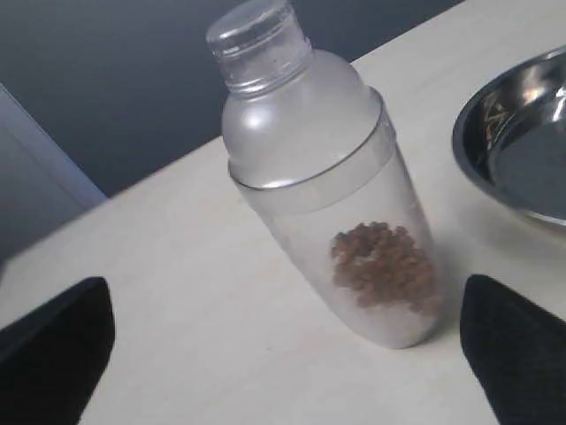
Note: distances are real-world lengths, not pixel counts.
- If I drew a straight line from the point at [449, 276] to the point at [177, 408], how long would it be?
- approximately 218 millimeters
- Compute the depth of the point at [363, 263] in camera coordinates.
- approximately 234 millimeters
- From the camera, how far is the point at [246, 255]?
- approximately 419 millimeters
- The point at [177, 408]: less than 720 millimeters from camera? Reply YES or NO.
- YES
